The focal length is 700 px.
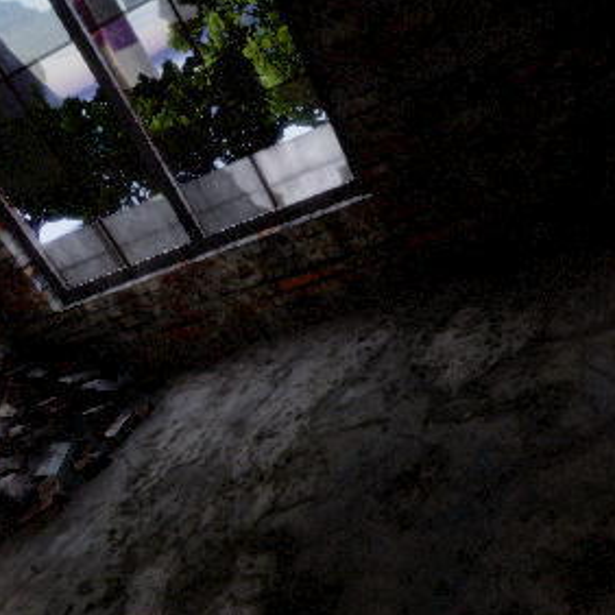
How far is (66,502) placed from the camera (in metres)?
4.26

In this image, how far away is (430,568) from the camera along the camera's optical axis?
7.82 ft

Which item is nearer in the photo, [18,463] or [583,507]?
[583,507]

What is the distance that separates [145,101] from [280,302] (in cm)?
2046

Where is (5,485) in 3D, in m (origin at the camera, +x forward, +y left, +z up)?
(4.39, 1.80, -1.10)

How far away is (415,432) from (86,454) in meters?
2.42

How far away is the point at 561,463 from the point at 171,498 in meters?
2.11

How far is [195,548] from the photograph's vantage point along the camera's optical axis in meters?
3.20

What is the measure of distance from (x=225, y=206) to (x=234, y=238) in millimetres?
16959

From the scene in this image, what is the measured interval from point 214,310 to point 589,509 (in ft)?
10.8

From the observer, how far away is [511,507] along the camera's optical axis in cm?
246

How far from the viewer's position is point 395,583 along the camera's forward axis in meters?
2.40

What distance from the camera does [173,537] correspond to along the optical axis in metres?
3.37

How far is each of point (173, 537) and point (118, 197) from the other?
27048mm

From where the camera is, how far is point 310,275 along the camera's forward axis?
474 centimetres

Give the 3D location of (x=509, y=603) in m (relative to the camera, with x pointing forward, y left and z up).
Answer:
(2.08, -0.65, -0.95)

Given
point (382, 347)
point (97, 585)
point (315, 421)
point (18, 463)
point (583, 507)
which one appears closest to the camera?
point (583, 507)

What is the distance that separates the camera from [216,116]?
76.1 feet

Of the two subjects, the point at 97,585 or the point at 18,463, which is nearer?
the point at 97,585

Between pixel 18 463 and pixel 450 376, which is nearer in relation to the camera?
pixel 450 376

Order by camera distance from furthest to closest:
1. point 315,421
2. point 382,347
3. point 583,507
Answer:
point 382,347, point 315,421, point 583,507

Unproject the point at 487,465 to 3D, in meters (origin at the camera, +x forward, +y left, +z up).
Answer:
(2.73, -0.74, -0.65)

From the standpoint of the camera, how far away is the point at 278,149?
2028 cm
